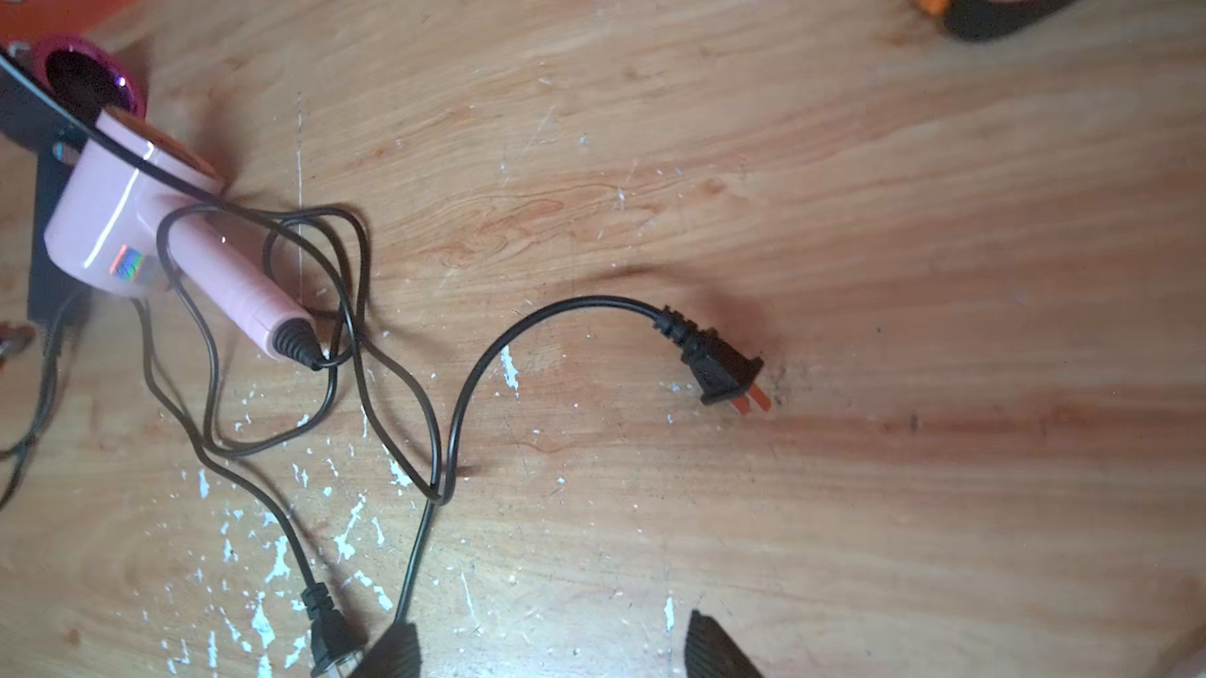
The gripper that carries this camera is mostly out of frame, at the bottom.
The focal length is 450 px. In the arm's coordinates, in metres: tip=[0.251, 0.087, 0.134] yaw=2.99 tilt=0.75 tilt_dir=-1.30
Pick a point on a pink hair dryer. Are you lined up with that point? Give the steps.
Pink hair dryer: pixel (113, 206)
Spot straight below the gripper: (651, 561)
Error right in the image: about -0.359 m
Error up in the image: about 0.211 m
Image right, in the arm's axes = (cos(yaw), sin(yaw)) = (cos(2.99), sin(2.99)) = (-0.989, 0.151)
Image up, in the arm's axes = (-sin(yaw), cos(yaw)) = (-0.151, -0.989)
Move = error right * image right + error up * image up = -0.359 * (-0.989, 0.151) + 0.211 * (-0.151, -0.989) = (0.323, -0.263) m
Goal = tip + move = (0.251, 0.087) + (0.323, -0.263) = (0.574, -0.176) m
Length of the move = sqrt(0.323^2 + (-0.263)^2) = 0.417 m
Lined up (within 0.02 m)? 0.417 >= 0.02, so no
